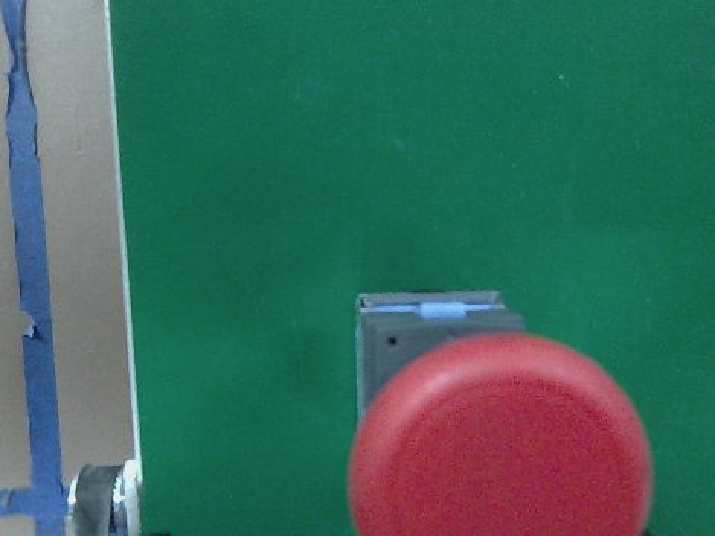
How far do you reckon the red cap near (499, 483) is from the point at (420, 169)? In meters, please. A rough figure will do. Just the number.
0.08
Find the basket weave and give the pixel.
no basket weave visible
